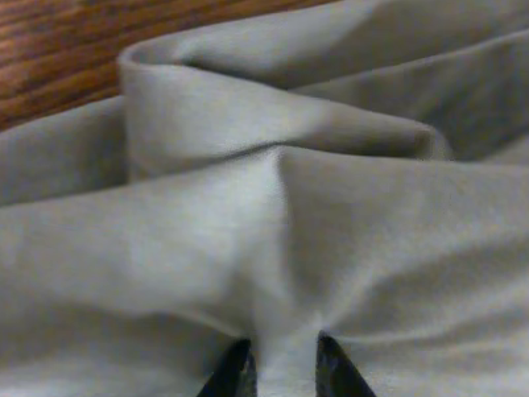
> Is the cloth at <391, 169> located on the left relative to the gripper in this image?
no
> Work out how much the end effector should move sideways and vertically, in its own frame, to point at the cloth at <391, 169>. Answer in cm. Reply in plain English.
The in-plane displacement from the gripper axis to the cloth at <391, 169> amounts to 2.7cm right and 3.3cm up.
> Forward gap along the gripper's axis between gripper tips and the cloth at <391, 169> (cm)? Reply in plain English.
Only counting the approach direction, the cloth at <391, 169> is forward of the fingertip plane by 3.2cm.
